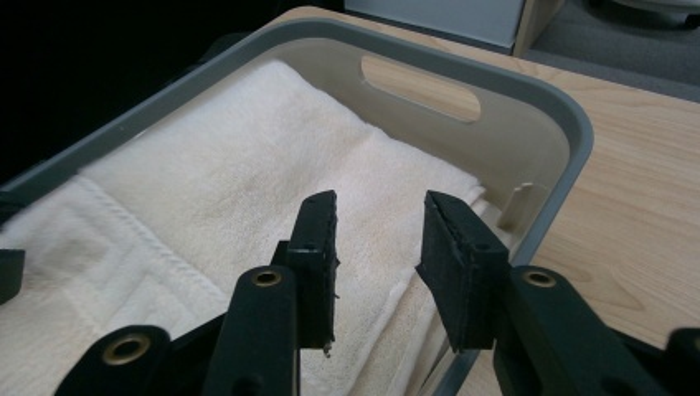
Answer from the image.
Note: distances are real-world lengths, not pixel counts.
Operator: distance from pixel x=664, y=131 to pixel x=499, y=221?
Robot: 0.155 m
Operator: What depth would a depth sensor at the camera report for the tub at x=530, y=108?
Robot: 0.167 m
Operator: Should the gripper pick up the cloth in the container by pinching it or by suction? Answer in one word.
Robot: Pinching
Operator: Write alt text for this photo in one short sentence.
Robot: A black robot gripper reaches over a plastic basket of folded cream towels on a wooden table.
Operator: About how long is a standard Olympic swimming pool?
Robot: An Olympic swimming pool is 50 metres long.
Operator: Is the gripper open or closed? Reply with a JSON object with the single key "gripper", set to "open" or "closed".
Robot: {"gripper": "open"}
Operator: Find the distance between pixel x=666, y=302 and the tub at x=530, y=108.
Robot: 0.123 m
